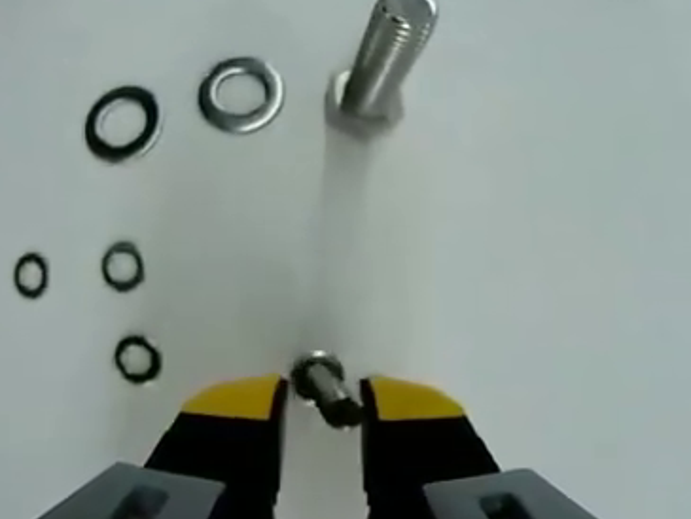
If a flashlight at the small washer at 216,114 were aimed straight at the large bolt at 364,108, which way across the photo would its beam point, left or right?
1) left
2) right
2

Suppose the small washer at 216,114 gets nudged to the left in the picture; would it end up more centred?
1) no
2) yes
1

